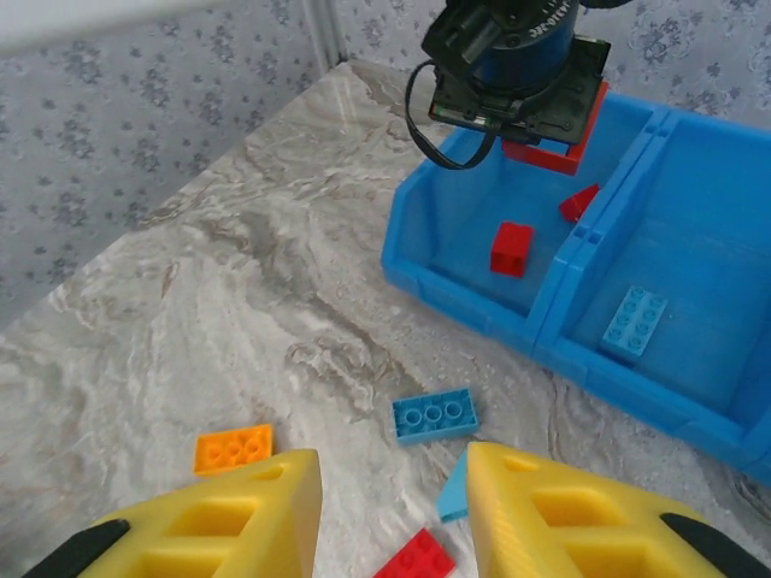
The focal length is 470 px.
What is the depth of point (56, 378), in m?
0.47
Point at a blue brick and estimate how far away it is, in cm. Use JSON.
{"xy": [437, 416], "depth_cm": 37.6}
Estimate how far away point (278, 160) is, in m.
0.62
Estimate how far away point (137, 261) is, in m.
0.55
